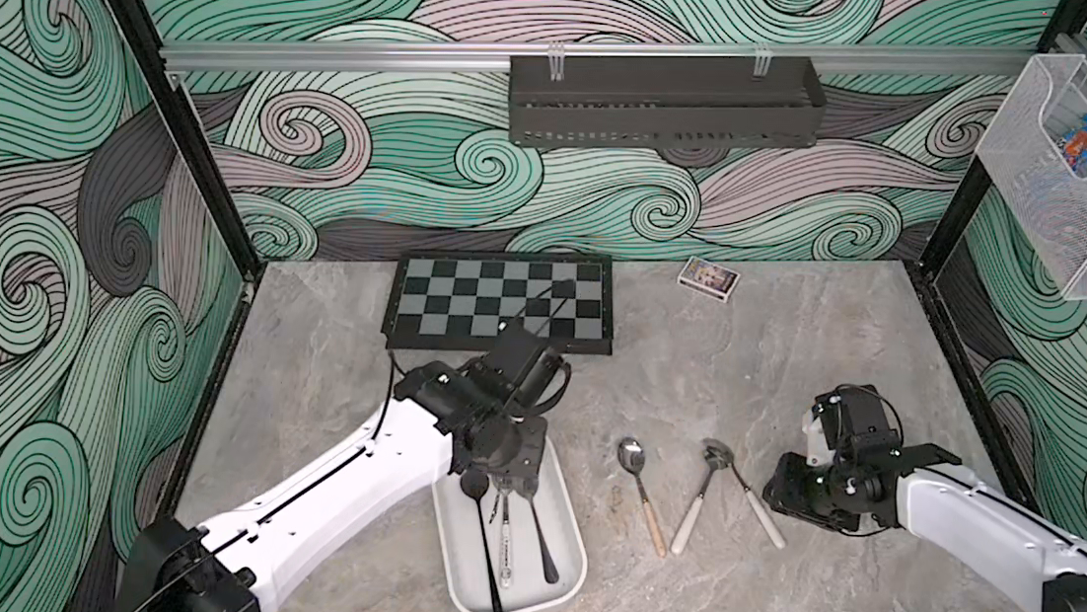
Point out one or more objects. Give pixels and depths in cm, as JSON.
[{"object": "small card box", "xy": [717, 281], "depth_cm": 119.9}, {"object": "blue red item in bin", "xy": [1082, 146], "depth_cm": 84.8}, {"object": "aluminium back rail", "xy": [601, 51], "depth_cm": 95.9}]
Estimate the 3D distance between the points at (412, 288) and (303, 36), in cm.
39.5
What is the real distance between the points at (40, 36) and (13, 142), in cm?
13.5
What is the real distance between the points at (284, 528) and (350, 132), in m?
0.765
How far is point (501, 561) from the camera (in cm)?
89.4
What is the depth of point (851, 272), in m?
1.240
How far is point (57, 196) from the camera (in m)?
0.809
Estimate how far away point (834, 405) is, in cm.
74.6
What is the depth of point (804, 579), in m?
0.888
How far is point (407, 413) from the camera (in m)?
0.556
